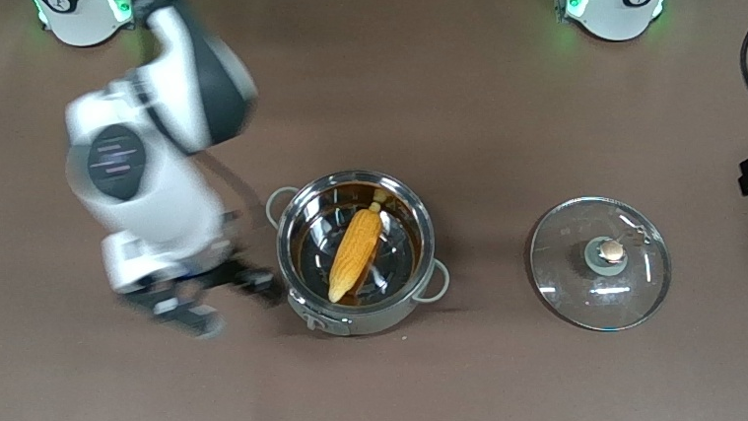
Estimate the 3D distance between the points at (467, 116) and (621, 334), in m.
0.47
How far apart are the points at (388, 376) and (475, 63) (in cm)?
62.1
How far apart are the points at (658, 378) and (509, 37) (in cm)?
68.2
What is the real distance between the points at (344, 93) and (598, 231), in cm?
52.0
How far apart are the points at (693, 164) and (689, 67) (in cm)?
20.5
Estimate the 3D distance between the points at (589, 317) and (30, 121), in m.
1.07
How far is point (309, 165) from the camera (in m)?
1.18
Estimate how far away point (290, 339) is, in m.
1.08
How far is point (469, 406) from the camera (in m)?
1.02
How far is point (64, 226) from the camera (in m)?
1.15
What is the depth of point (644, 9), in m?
1.19
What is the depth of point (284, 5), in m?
1.29
